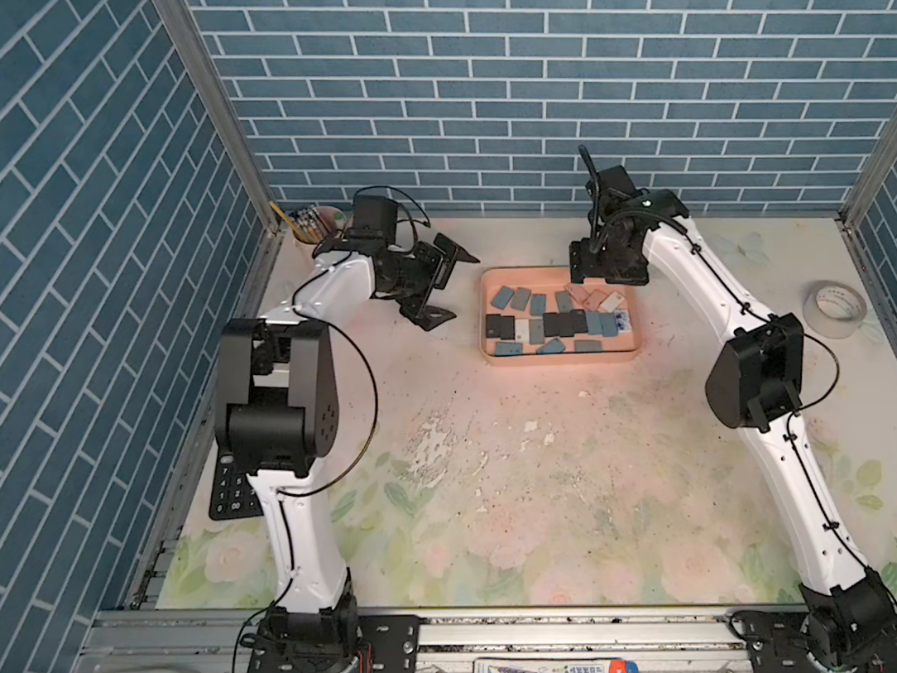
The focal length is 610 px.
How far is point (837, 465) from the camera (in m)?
0.912
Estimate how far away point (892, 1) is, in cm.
93.8
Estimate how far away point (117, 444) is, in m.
0.813
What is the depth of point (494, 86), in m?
1.040
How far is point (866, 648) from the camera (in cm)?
69.6
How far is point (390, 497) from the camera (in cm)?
88.0
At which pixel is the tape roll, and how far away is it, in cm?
(833, 309), 110.0 cm
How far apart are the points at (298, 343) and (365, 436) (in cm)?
44.5
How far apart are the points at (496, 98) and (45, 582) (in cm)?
89.5
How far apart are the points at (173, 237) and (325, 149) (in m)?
0.314
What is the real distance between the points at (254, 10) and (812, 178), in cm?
103.9
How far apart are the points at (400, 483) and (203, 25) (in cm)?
77.1
